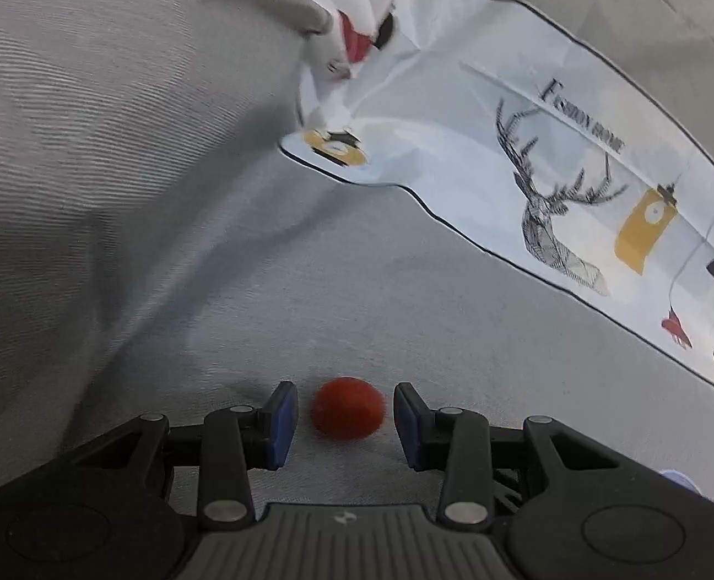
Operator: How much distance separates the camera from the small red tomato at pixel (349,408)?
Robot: Estimated at 181 mm.
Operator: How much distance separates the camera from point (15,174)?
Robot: Estimated at 63 mm.
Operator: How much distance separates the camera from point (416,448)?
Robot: Estimated at 100 mm.
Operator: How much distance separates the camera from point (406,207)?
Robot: Estimated at 316 mm.
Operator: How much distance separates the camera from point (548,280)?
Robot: Estimated at 356 mm.
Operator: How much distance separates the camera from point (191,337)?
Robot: Estimated at 192 mm.
